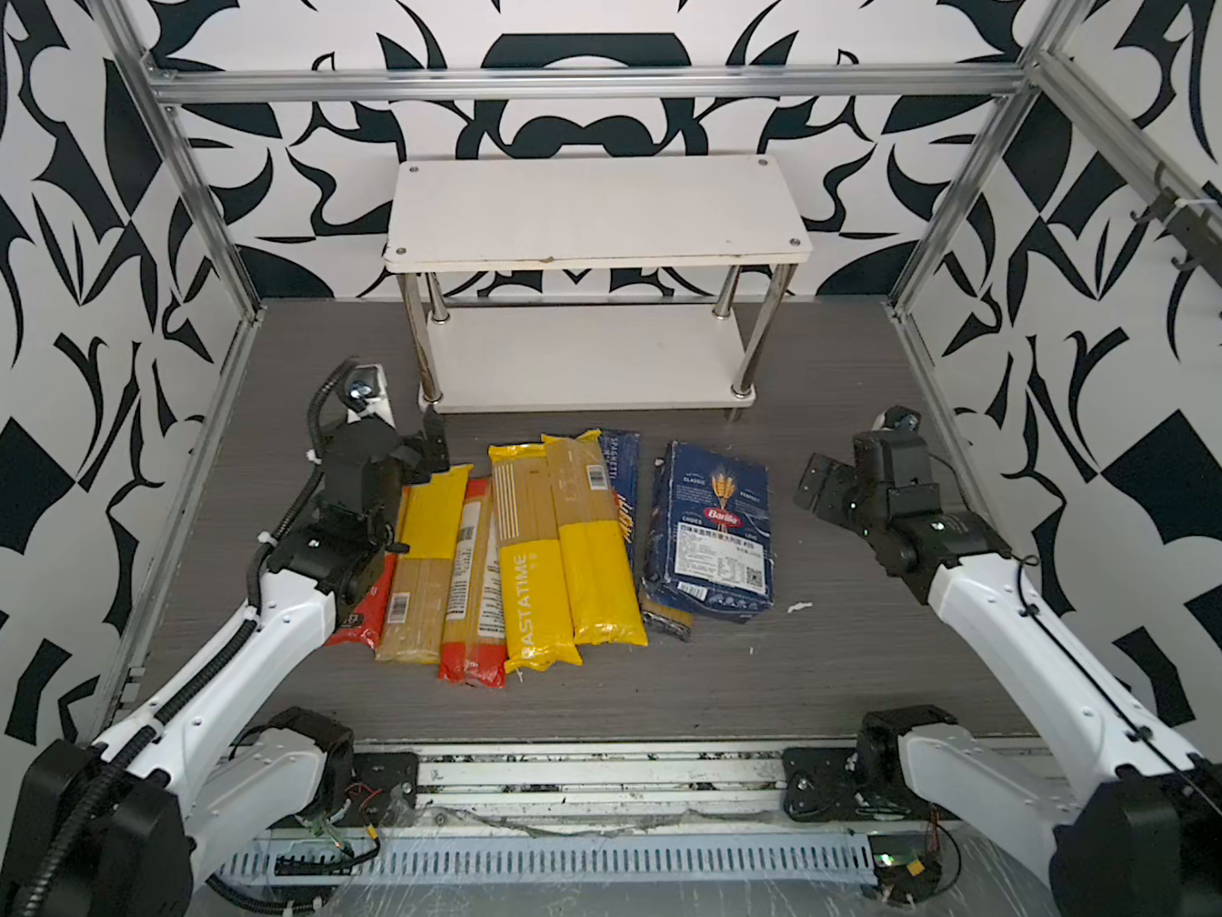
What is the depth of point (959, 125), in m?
1.02
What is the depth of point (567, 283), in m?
1.25
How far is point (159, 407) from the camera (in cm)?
101.0
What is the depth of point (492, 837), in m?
0.72
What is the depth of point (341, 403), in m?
0.67
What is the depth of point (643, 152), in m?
1.04
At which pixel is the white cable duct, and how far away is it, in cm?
(235, 865), 71.0 cm
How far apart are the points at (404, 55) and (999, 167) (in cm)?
88.1
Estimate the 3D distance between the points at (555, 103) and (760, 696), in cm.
82.6
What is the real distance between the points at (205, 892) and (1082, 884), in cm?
75.3
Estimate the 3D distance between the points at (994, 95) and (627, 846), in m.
1.06
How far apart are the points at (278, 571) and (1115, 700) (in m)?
0.60
